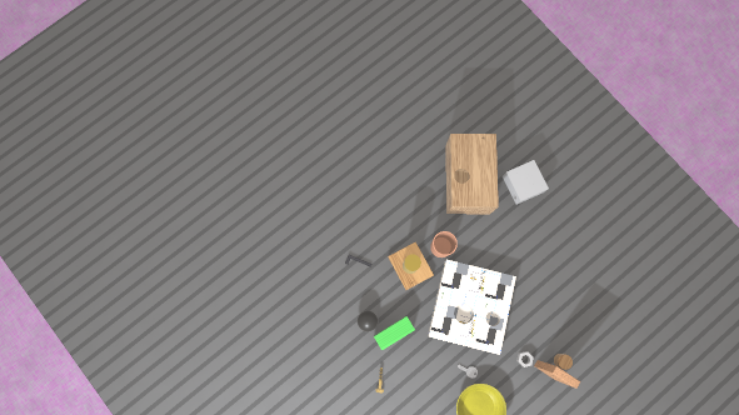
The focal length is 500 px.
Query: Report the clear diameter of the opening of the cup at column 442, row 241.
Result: 4.1 cm
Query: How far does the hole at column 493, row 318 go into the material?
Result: 1.7 cm
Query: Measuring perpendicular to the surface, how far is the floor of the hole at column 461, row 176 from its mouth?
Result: 1.2 cm
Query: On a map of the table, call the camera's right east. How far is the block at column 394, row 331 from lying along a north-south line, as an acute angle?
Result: 64°
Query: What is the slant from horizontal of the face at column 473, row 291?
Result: 0°
